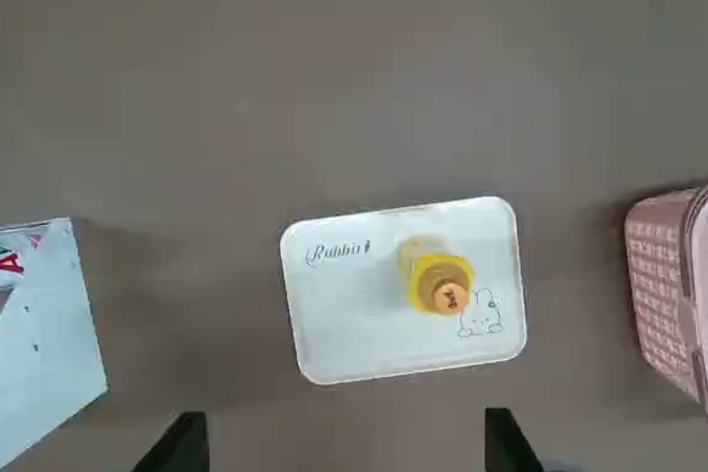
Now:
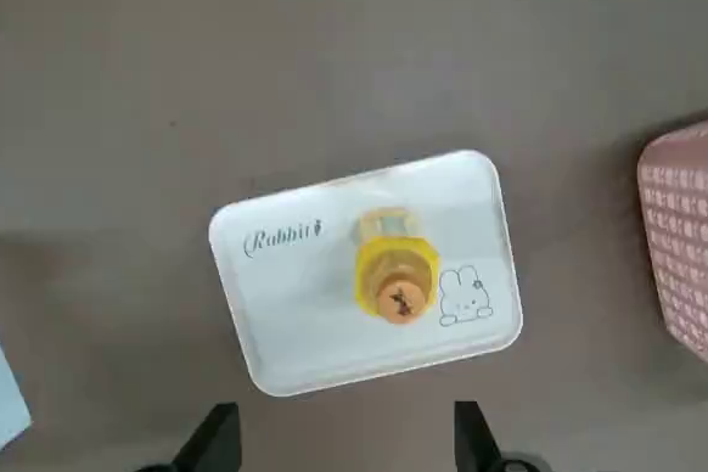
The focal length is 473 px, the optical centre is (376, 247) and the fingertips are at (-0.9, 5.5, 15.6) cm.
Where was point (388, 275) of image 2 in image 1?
[440, 279]
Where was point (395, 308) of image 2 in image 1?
[447, 303]
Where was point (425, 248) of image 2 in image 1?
[465, 264]
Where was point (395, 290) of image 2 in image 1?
[448, 289]
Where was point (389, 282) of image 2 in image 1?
[442, 284]
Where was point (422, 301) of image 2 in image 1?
[466, 299]
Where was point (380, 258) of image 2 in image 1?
[432, 267]
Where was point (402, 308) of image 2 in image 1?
[451, 303]
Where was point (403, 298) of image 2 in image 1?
[453, 295]
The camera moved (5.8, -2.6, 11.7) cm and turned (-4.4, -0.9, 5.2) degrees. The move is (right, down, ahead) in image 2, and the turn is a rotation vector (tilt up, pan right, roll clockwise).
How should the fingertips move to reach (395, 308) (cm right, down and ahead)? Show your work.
Match in image 1: (447, 303)
Lens distortion: small
Corrected for the turn = (447, 303) rotated by (4.4, 0.9, -5.2) degrees = (457, 260)
Shift in x = 457 - 395 = 62 px
Pixels from centre = 457 - 376 = 81 px
Depth = (focal length × move right - pixels from centre × move ahead) / shift = (473 × 5.8 - 81 × 11.7) / 62 = (2743.4 - 947.7) / 62 = 1795.7 / 62 = 29.0 cm
Right of the camera = (x - centre x) × depth / focal length = (395 - 376) × 29.0 / 473 = 1.2 cm
Down from the camera = (y - centre y) × depth / focal length = (308 - 247) × 29.0 / 473 = 3.7 cm
From the fingertips = (right, down, depth) - fingertips = (1.2, 3.7, 29.0) - (-0.9, 5.5, 15.6) = (2.1, -1.8, 13.4) cm
Between the fingers? no
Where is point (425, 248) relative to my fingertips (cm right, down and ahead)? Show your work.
Match in image 1: (465, 264)
Lens distortion: small
Corrected for the turn = (465, 264) rotated by (4.4, 0.9, -5.2) degrees = (472, 219)
Shift in x = 472 - 425 = 47 px
Pixels from centre = 472 - 376 = 96 px
Depth = (focal length × move right - pixels from centre × move ahead) / shift = (473 × 5.8 - 96 × 11.7) / 47 = (2743.4 - 1123.2) / 47 = 1620.2 / 47 = 34.5 cm
Right of the camera = (x - centre x) × depth / focal length = (425 - 376) × 34.5 / 473 = 3.6 cm
Down from the camera = (y - centre y) × depth / focal length = (248 - 247) × 34.5 / 473 = 0.1 cm
From the fingertips = (right, down, depth) - fingertips = (3.6, 0.1, 34.5) - (-0.9, 5.5, 15.6) = (4.5, -5.4, 18.9) cm
Between the fingers? no
